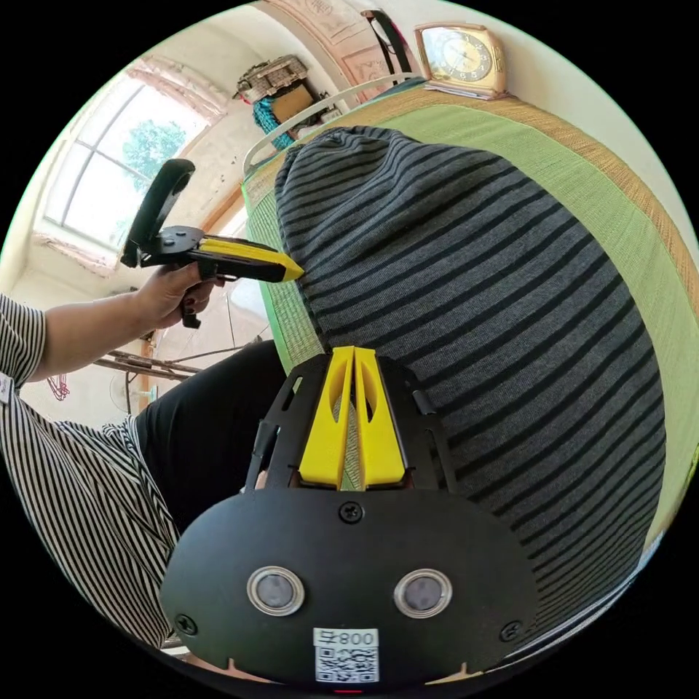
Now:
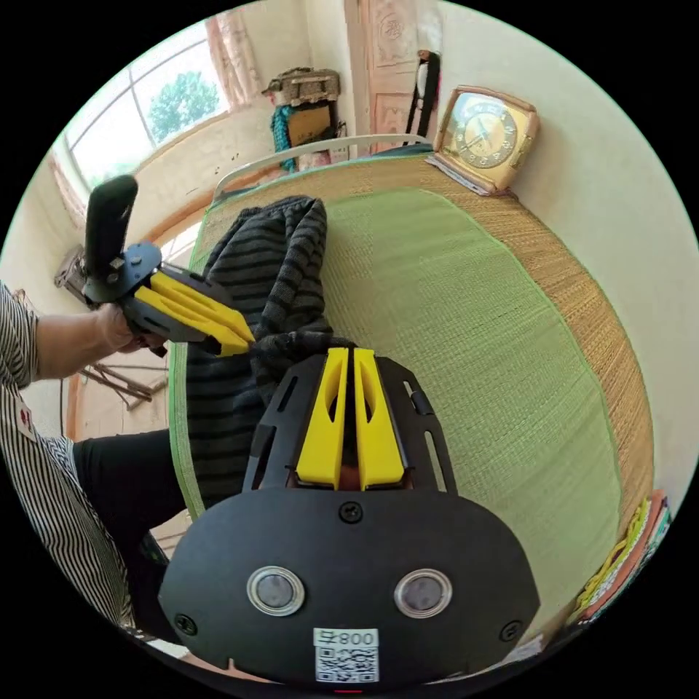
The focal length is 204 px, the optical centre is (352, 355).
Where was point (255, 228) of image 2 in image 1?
[312, 150]
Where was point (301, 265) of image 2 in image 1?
[377, 145]
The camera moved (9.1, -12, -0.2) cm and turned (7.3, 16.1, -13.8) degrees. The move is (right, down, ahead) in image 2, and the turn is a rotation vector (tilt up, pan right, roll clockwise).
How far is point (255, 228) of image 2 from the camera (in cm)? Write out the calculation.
Match in image 1: (312, 150)
Lens distortion: too large to triangulate
Estimated depth ≈ 24.6 cm
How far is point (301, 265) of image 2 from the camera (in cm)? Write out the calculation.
Match in image 1: (377, 145)
Lens distortion: too large to triangulate
Estimated depth ≈ 20.7 cm
